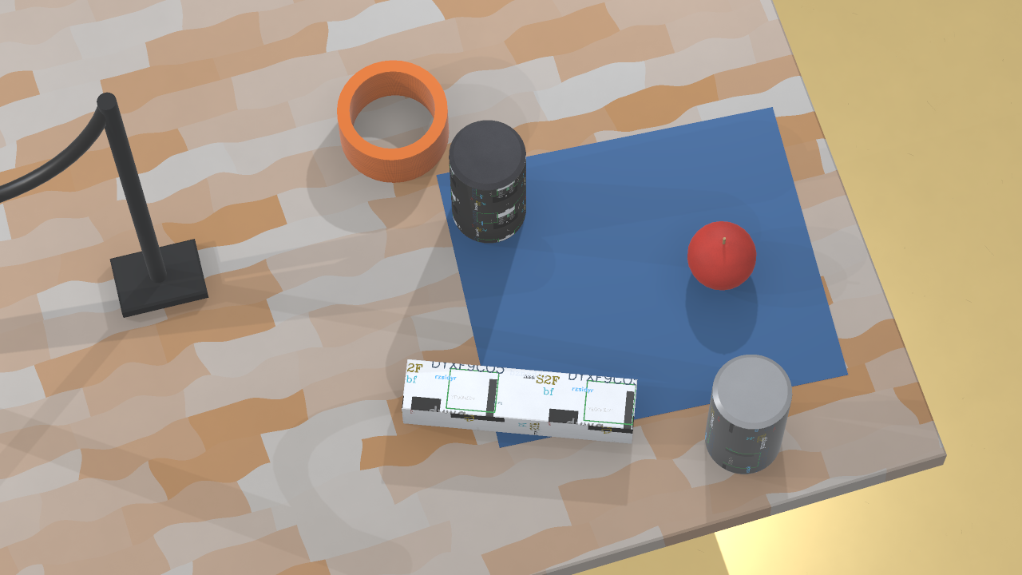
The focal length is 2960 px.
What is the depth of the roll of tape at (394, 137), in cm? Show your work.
Real size ≈ 10.8 cm
Edges: (387, 61), (398, 181)
Size in pixels = √((398 - 387)² + (181 - 61)²) = 121 px
Depth = focal length × real size / size in pixels = 2960 × 10.8 / 121 = 264.2 cm
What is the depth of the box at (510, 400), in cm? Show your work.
Real size ≈ 19.7 cm
Edges: (404, 391), (633, 411)
Size in pixels = √((633 - 404)² + (411 - 391)²) = 230 px
Depth = focal length × real size / size in pixels = 2960 × 19.7 / 230 = 253.5 cm
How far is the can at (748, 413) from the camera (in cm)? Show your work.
Real size ≈ 6.4 cm
Edges: (709, 407), (786, 420)
Size in pixels = √((786 - 709)² + (420 - 407)²) = 78 px
Depth = focal length × real size / size in pixels = 2960 × 6.4 / 78 = 242.9 cm
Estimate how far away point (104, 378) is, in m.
2.582
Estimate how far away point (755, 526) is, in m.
3.510
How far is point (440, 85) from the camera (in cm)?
263.6
